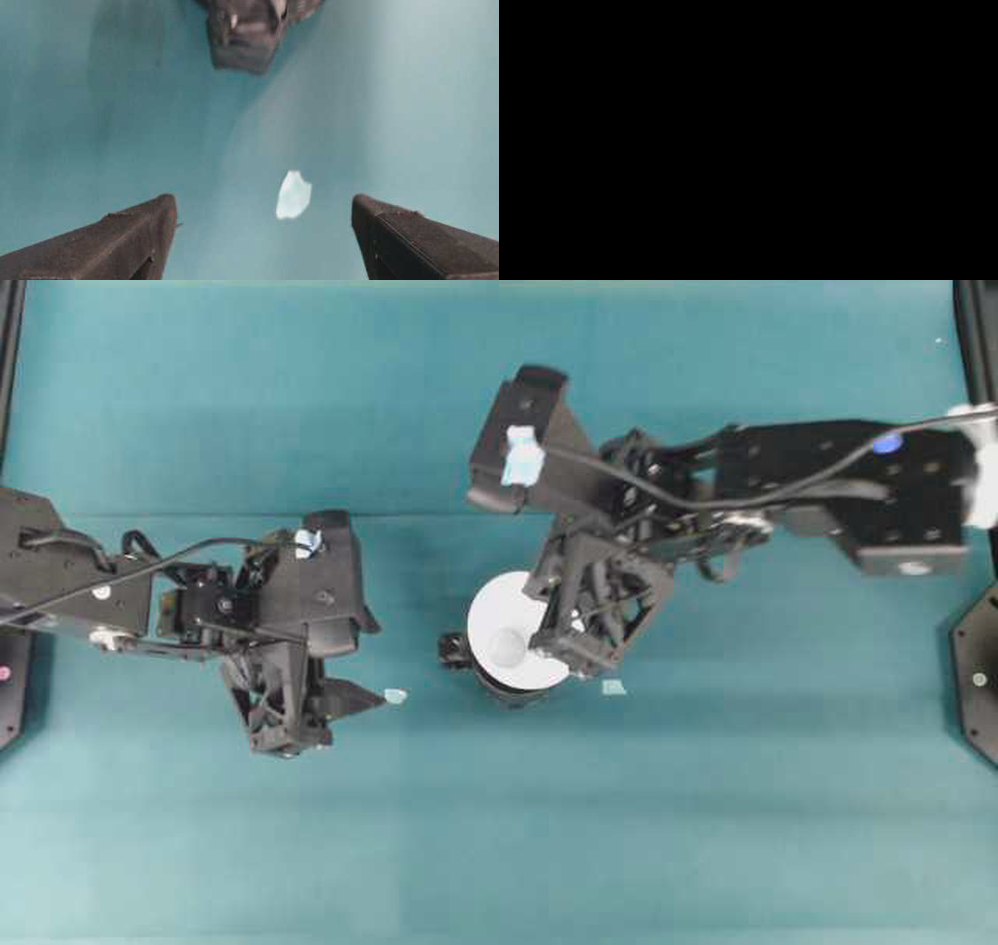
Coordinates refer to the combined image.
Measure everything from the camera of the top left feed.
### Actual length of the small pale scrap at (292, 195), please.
1.8cm.

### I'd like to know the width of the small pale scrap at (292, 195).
1.2cm.

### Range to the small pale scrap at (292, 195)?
20.8cm.

